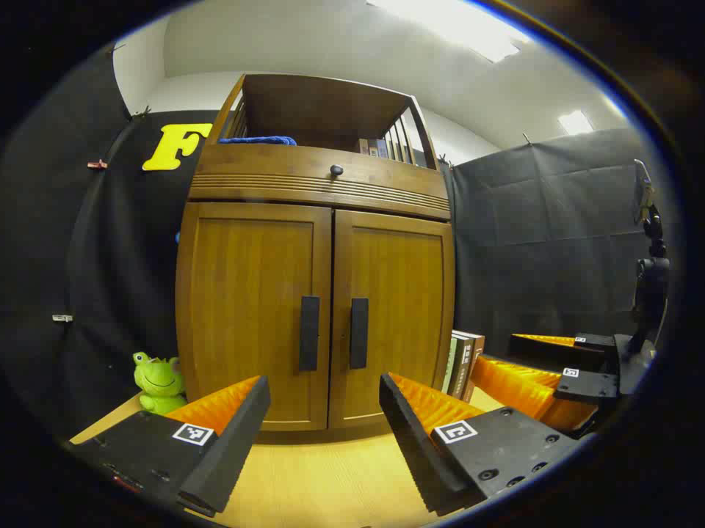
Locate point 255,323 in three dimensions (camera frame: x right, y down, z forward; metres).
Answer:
(-0.168, 0.119, 0.374)

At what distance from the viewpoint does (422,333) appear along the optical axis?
1.567 ft

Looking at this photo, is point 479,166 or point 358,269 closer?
point 358,269

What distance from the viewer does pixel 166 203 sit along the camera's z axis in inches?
26.76

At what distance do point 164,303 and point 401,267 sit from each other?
0.835 m

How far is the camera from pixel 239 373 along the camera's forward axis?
13.86 inches

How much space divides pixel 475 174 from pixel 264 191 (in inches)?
51.19

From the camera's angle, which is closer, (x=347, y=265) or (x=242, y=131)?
(x=347, y=265)

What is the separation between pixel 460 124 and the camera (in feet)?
5.824

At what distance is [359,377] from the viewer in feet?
1.382

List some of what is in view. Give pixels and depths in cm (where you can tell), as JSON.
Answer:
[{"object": "table", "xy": [323, 485]}, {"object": "shoe cabinet", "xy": [316, 292], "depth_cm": 41.3}]

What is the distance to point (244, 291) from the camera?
374mm

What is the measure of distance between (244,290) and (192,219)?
0.180m

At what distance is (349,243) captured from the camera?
0.442 m

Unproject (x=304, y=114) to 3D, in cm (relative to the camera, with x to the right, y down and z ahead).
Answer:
(-15.9, -65.9, 71.9)

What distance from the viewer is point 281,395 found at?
1.225 ft

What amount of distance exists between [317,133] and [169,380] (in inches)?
43.82

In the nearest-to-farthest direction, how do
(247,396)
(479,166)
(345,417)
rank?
(247,396) → (345,417) → (479,166)
